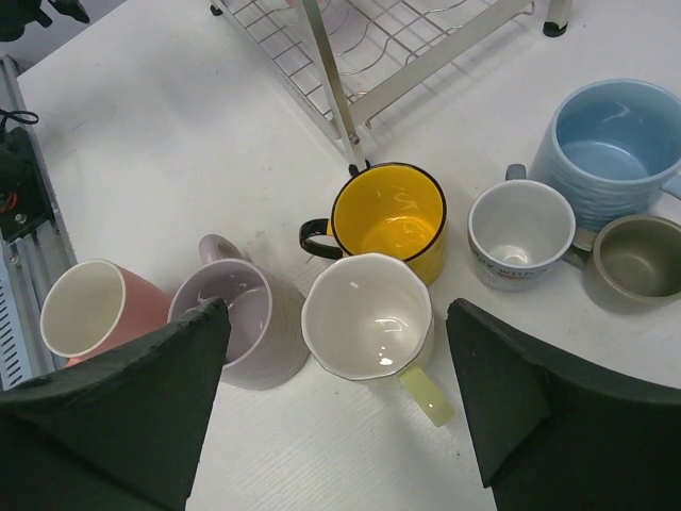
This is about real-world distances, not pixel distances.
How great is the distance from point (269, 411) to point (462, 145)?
0.316 metres

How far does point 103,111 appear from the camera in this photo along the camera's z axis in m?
0.590

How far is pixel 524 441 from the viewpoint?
8.9 centimetres

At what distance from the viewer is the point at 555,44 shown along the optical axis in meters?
0.437

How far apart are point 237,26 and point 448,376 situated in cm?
53.5

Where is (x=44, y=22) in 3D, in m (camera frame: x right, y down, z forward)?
(-0.256, -0.202, 0.353)

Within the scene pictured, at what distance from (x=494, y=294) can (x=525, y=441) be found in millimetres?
282

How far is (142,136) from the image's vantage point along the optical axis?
547 millimetres

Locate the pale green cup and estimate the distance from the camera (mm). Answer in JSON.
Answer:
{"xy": [367, 314], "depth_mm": 347}

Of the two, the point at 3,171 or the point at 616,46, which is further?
the point at 3,171

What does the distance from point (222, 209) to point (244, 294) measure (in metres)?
0.116

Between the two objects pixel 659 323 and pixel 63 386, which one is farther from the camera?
pixel 659 323

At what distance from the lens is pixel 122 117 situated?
573 millimetres

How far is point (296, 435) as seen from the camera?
1.152ft

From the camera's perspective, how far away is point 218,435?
0.368m

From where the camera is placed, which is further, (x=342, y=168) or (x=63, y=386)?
(x=342, y=168)

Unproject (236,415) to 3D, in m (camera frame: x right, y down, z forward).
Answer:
(-0.095, 0.141, 0.371)

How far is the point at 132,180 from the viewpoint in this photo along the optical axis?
0.520 meters
